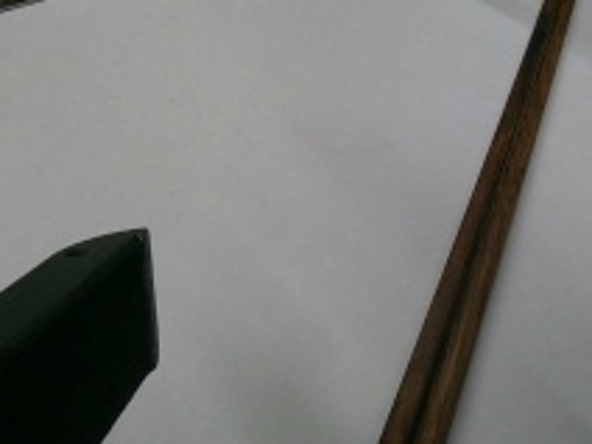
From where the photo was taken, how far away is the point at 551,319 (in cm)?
12.9

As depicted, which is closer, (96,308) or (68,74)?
(96,308)

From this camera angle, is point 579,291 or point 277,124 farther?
point 277,124

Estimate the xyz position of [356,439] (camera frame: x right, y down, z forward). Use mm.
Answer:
(13, 44, 124)

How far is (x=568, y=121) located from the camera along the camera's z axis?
6.37 inches

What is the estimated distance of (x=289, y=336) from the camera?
14.1 cm

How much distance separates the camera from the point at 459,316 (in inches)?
5.22

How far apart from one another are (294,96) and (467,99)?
2.09 inches

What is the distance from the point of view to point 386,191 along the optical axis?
0.160m

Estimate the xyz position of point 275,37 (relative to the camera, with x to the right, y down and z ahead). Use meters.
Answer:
(-0.007, -0.063, 0.208)

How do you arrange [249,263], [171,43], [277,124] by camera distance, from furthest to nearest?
[171,43] → [277,124] → [249,263]

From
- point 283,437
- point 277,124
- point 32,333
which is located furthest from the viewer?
point 277,124

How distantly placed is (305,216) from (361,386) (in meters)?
0.049

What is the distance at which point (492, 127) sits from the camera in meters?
0.166

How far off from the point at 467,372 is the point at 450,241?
34 millimetres

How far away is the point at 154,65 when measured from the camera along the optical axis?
0.692ft

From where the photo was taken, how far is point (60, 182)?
18.5 cm

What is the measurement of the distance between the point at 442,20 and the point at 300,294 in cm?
11.0

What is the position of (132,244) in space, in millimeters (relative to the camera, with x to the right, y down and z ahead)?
(-21, 3, 84)

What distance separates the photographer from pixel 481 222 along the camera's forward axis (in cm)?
14.7

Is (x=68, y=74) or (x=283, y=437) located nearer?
(x=283, y=437)

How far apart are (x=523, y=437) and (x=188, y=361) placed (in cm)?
7.5

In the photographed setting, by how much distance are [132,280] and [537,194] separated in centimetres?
10.8
